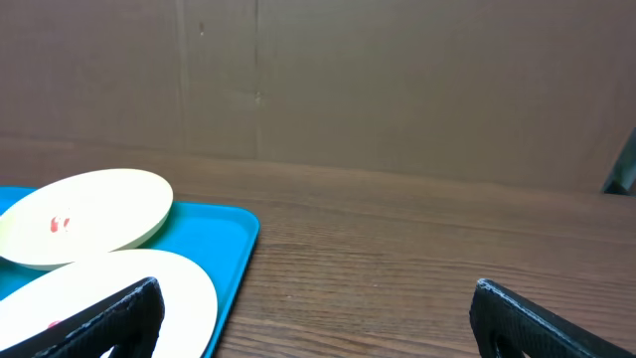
Q: How far must I translate sideways so my jaws align with the yellow-green plate at (89, 215)?
A: 29.5 centimeters to the left, more or less.
Q: Report the distance the yellow-green plate at (89, 215) lies ahead of the fingertips along the gripper's heading.
A: That'd be 28.4 centimeters.
Q: in gripper frame, up/down to the white plate at (186, 298)?
A: It's 15.6 centimeters down.
Q: What is the distance between the camera and the white plate at (186, 298)?
A: About 30.0 centimeters from the camera.
Q: camera to the tray at (224, 234) distance pls
A: 41.3 centimeters from the camera.
